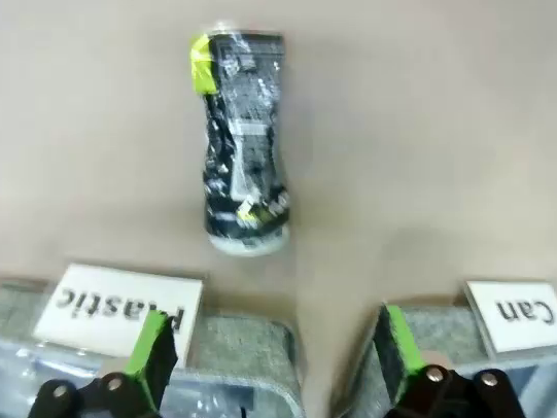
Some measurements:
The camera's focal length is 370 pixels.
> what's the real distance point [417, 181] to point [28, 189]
Approximately 30.2 cm
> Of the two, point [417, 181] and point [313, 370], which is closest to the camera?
Point [417, 181]
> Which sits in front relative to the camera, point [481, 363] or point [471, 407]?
Point [471, 407]
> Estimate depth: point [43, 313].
Approximately 22.4 cm
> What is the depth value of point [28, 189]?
Approximately 25.1 cm
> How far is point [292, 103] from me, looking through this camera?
Approximately 24.6 cm
